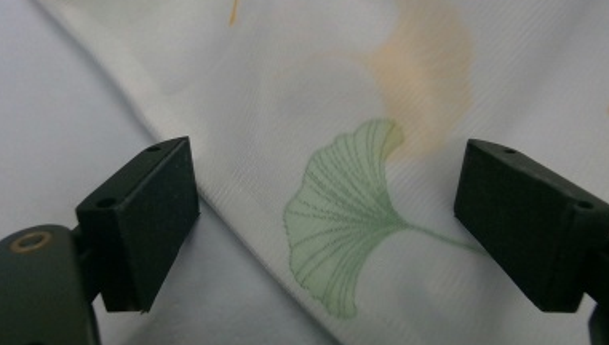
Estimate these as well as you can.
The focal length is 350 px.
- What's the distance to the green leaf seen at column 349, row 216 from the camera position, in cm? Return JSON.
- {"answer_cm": 9.3}
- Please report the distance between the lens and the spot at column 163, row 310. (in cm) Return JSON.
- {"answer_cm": 9.0}
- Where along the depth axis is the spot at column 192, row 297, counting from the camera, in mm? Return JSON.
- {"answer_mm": 91}
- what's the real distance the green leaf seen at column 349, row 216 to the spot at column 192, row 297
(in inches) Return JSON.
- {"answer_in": 1.8}
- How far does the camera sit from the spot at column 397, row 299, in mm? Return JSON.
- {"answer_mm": 87}
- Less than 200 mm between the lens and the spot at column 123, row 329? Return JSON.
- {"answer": true}
